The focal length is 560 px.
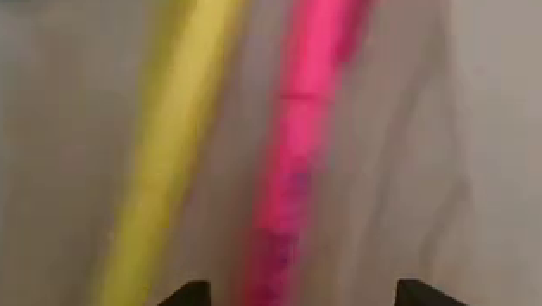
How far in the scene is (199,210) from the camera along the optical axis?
0.391 feet

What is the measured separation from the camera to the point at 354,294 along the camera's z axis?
118mm

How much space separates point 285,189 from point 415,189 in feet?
0.092

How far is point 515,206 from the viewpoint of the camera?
0.396 ft

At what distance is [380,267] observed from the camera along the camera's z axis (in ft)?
0.390

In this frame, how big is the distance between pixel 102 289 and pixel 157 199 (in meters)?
0.022

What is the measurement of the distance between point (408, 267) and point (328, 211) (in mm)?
21

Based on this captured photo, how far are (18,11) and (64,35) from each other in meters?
0.011

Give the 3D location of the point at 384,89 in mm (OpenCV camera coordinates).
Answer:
(24, -13, 123)

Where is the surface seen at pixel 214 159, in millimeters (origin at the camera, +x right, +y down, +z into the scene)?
(-12, 2, 120)

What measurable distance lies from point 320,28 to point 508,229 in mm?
59

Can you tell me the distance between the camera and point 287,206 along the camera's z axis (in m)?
0.116

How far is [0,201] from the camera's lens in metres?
0.119

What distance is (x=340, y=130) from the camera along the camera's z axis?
4.79 inches

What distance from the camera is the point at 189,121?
0.375 ft

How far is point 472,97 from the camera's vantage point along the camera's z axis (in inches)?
4.84

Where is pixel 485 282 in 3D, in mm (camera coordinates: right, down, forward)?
(46, 28, 119)

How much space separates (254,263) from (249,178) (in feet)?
0.059
